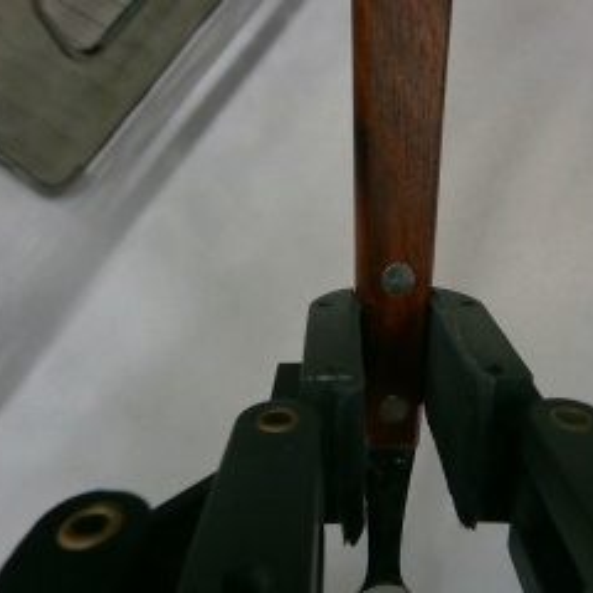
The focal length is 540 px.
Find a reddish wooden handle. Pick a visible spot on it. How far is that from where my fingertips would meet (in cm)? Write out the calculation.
Where the fingertips would meet: at (393, 332), depth ≈ 11.4 cm
Reddish wooden handle: at (401, 28), depth ≈ 7.6 cm
Forward = object depth - fingertip depth = 7.6 - 11.4 = -3.8 cm
Right of the fingertips ≈ -0.2 cm
Down from the fingertips ≈ -4.6 cm
Straight-line distance = √(forward² + right² + down²) = √((-3.8)² + (-0.2)² + (-4.6)²) = 6.0 cm
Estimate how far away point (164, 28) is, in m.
0.169
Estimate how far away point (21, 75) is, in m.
0.133
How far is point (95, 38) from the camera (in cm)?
14.7
